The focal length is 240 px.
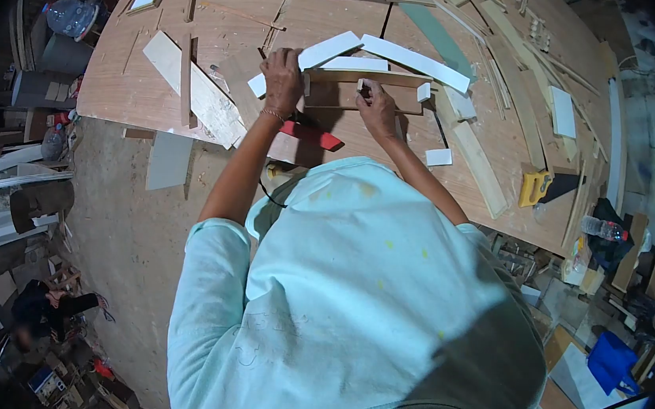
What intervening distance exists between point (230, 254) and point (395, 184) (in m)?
0.228

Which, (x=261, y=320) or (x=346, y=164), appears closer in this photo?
(x=261, y=320)

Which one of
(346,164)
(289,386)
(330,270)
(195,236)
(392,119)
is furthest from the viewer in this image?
(346,164)

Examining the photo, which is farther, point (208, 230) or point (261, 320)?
point (208, 230)

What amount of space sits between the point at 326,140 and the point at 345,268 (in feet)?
1.088

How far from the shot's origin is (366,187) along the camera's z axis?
0.315 m

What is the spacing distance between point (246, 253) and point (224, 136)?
321 millimetres

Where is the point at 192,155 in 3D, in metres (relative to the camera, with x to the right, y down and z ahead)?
(-0.800, -0.292, 1.270)

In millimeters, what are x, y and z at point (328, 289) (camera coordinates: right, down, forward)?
(0, 75, 205)

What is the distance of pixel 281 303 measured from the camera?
7.82 inches

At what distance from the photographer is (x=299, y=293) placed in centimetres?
21.0

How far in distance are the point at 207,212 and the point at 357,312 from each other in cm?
25.0

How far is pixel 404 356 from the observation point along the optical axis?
15.4 cm

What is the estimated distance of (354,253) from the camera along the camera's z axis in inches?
9.16

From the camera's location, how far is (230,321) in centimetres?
18.9

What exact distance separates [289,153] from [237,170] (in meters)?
0.190

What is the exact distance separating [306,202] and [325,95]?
29.1cm

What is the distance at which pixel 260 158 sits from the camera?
36.9cm

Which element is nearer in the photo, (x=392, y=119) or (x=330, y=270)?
(x=330, y=270)

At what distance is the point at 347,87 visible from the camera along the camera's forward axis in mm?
469

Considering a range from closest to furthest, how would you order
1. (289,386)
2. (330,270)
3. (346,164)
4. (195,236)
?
(289,386), (330,270), (195,236), (346,164)

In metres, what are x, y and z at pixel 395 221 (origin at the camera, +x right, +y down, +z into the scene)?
(0.075, 0.019, 0.262)

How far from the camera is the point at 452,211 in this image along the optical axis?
13.80 inches
